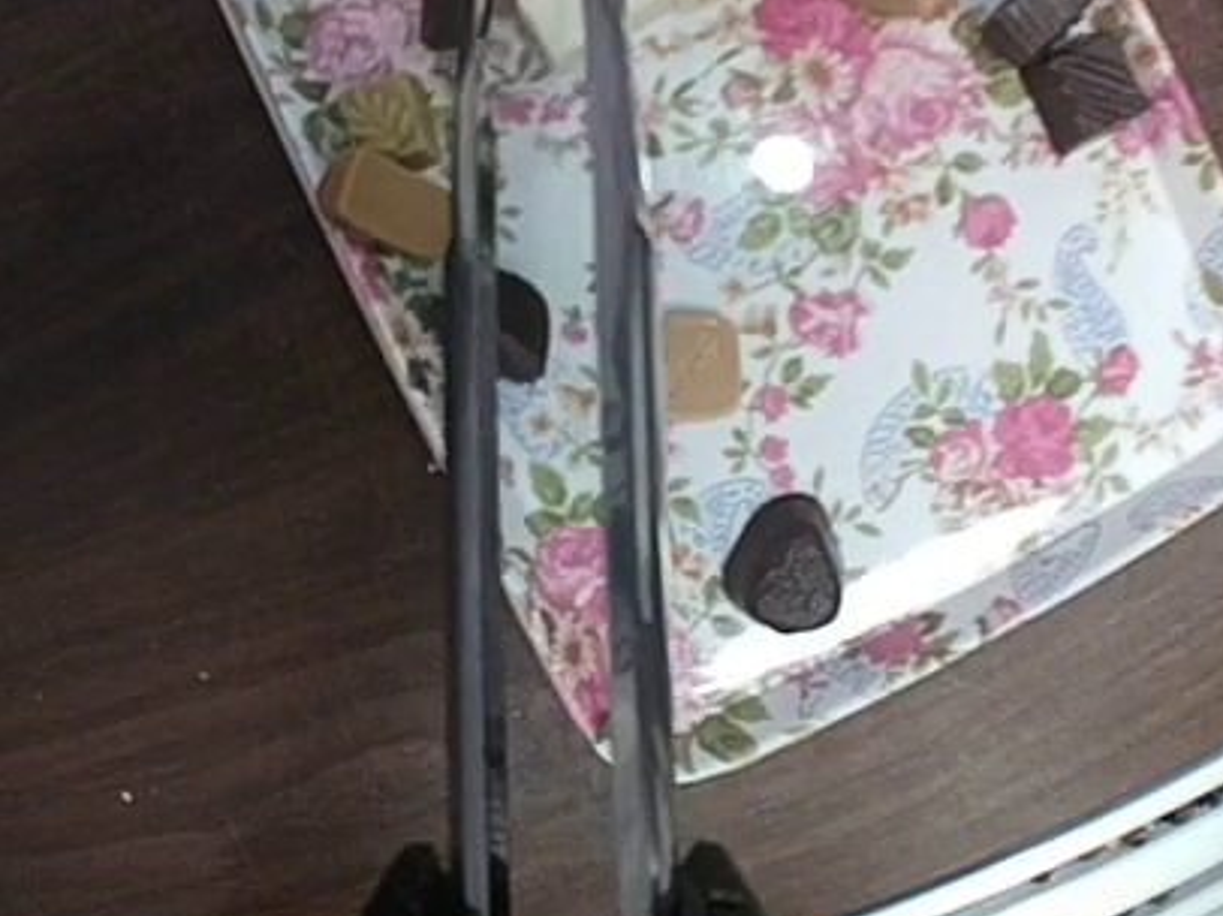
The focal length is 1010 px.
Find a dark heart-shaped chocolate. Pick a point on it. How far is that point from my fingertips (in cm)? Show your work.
Where the fingertips would meet: at (561, 888), depth ~ 9.3 cm
Dark heart-shaped chocolate: at (781, 567), depth ~ 23.3 cm
Forward = object depth - fingertip depth = 23.3 - 9.3 = 14.0 cm
Right of the fingertips ~ 5.4 cm
Down from the fingertips ~ -0.4 cm
Straight-line distance = sqrt(forward**2 + right**2 + down**2) = sqrt(14.0**2 + 5.4**2 + (-0.4)**2) = 15.0 cm
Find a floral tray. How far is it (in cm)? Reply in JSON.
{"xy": [1016, 351], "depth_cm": 24.3}
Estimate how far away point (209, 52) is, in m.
0.26
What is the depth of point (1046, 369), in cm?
24.2
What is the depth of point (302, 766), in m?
0.27
